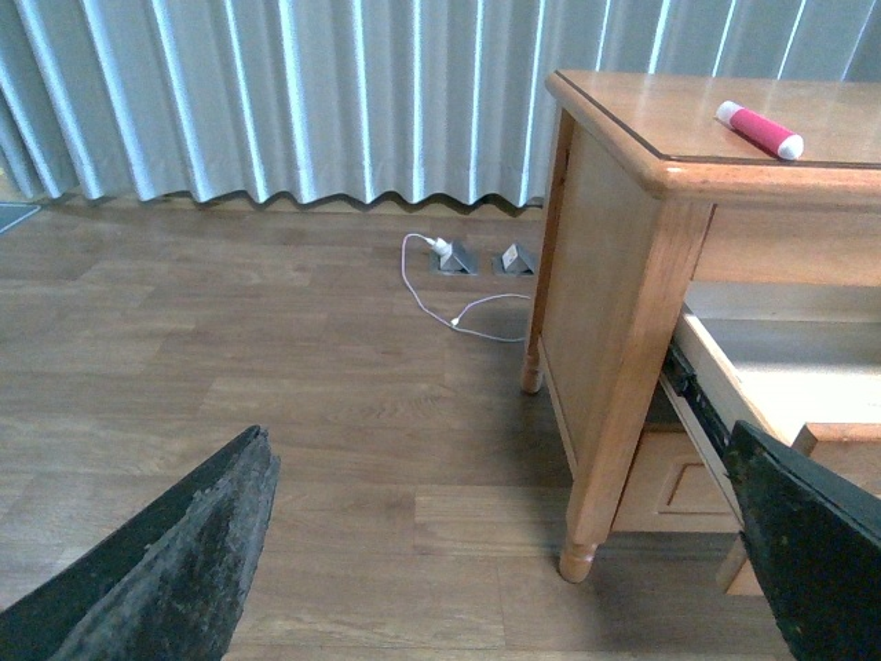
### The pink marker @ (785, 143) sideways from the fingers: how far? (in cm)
21.6 cm to the right

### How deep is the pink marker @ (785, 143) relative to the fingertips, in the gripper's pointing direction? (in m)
approx. 0.292 m

